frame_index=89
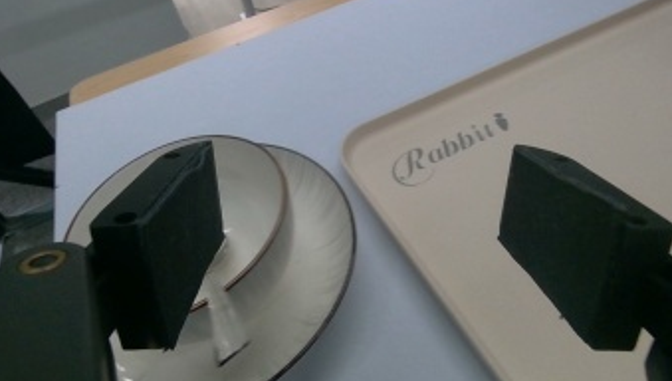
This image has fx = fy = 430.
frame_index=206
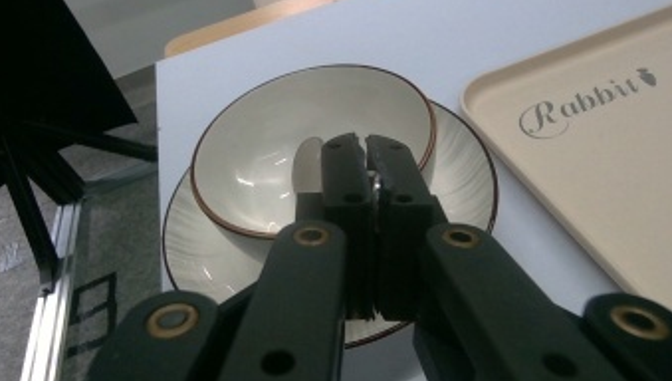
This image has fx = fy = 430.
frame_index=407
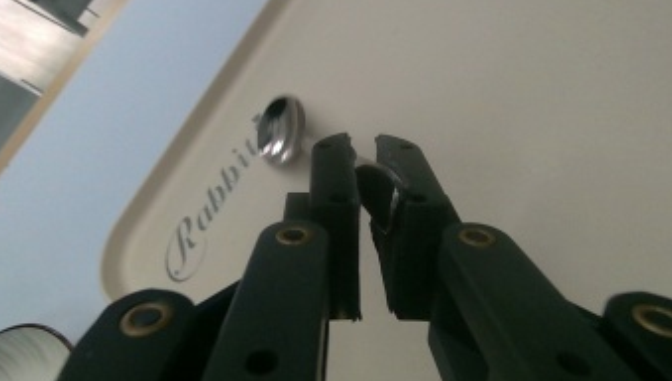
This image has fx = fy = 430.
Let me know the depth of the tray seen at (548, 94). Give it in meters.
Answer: 0.171m
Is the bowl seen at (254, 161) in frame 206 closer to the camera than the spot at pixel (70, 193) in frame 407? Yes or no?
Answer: Yes
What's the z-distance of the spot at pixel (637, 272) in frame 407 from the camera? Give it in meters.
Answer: 0.135m
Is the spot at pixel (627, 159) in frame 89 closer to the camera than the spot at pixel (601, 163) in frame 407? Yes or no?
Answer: No
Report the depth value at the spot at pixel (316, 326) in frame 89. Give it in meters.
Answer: 0.211m
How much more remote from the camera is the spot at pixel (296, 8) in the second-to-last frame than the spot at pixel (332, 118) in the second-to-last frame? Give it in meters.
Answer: 0.284m
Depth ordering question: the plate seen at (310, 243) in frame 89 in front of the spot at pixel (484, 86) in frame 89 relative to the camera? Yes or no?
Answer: Yes
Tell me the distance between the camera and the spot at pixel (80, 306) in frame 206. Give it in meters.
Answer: 1.100m
